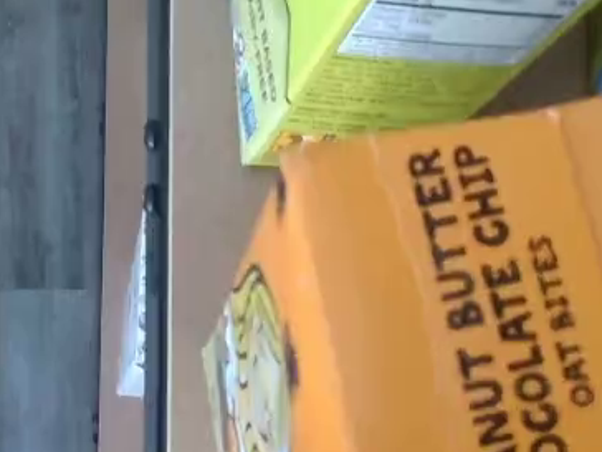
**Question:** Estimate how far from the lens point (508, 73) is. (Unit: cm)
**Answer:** Close to 22.7cm.

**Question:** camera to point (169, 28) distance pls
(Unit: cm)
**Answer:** Point (169, 28) sits about 31.1cm away.

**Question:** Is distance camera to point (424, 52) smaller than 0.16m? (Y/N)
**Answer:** N

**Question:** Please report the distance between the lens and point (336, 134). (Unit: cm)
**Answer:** 25.7cm.

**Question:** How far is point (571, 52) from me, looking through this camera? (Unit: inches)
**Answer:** Close to 12.2in.

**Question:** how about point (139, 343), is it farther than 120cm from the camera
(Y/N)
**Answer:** N

